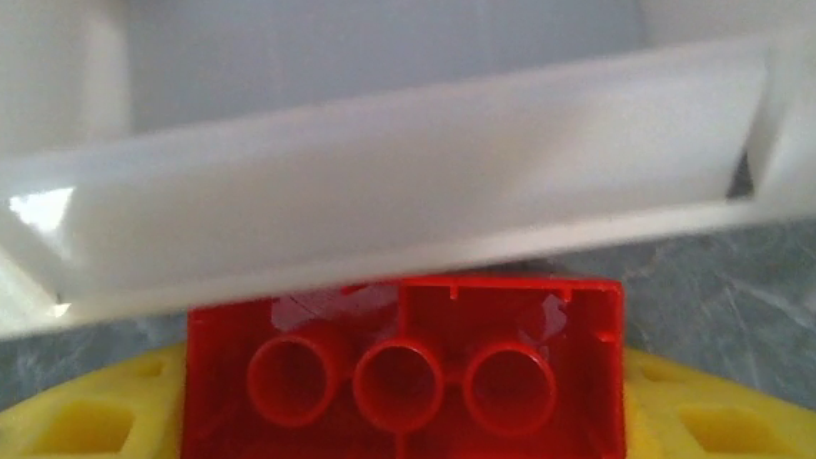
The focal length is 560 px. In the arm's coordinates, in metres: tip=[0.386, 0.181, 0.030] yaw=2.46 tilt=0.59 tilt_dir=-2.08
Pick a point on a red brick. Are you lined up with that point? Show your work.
Red brick: pixel (405, 379)
Going straight down, the gripper lands at: (412, 377)
Error right in the picture ≈ 0.000 m
Error up in the picture ≈ 0.003 m
Picture right, in the arm's axes = (cos(yaw), sin(yaw)) = (cos(2.46), sin(2.46)) = (-0.777, 0.630)
Picture up, in the arm's axes = (-sin(yaw), cos(yaw)) = (-0.630, -0.777)
Move = error right * picture right + error up * picture up = 0.000 * (-0.777, 0.630) + 0.003 * (-0.630, -0.777) = (-0.002, -0.002) m
Goal = tip + move = (0.386, 0.181) + (-0.002, -0.002) = (0.384, 0.179) m
Distance to move = sqrt((-0.002)^2 + (-0.002)^2) = 0.003 m
Lined up (within 0.02 m)? 0.003 < 0.02, so yes
